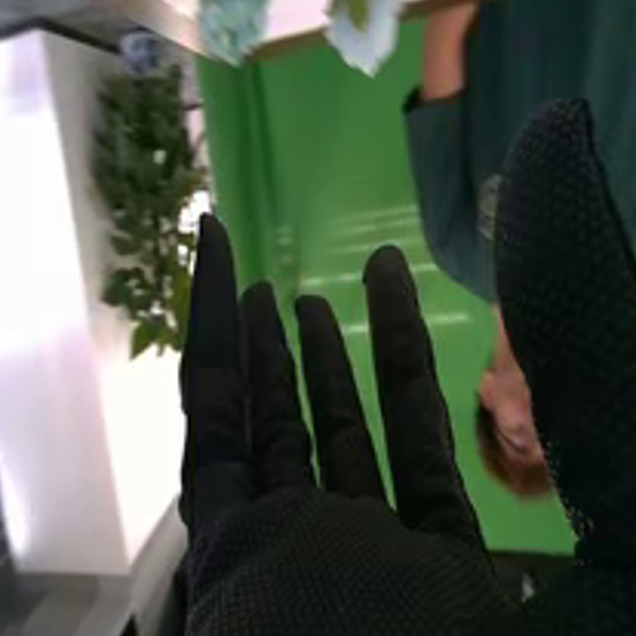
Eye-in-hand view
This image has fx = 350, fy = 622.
1. Distance, the point at (505,139) to the point at (170,109)?
1. 8.2 feet
2. 4.0 feet
3. 2.0 feet
1
2. Distance, the point at (437,182) to the point at (102,259)?
1. 8.0 feet
2. 3.3 feet
3. 5.1 feet
1
3. Distance, the point at (173,62) to the point at (69,265)?
1. 2.3 feet
2. 3.6 feet
2
